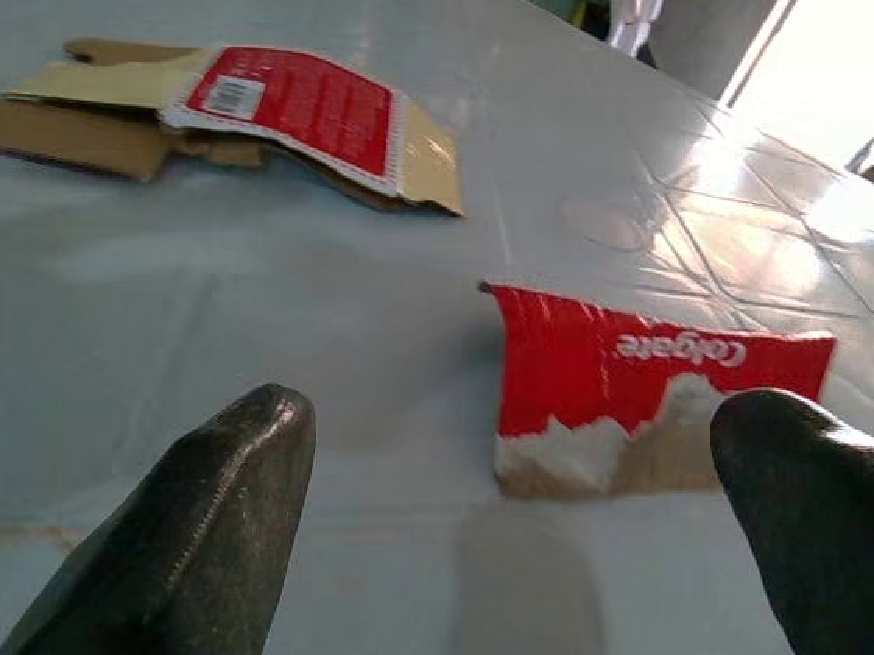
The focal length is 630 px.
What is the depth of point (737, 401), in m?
0.100
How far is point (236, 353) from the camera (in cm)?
16.6
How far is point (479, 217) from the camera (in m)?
0.266
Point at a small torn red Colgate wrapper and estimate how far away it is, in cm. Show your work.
Location: (611, 393)
Endpoints: (633, 492), (658, 319)
Apparent span = sqrt((658 - 633)^2 + (492 - 319)^2) = 175 px
Actual span ≈ 5.1 cm
Depth = focal length * actual span / apparent span = 630 * 5.1 / 175 = 18.4 cm
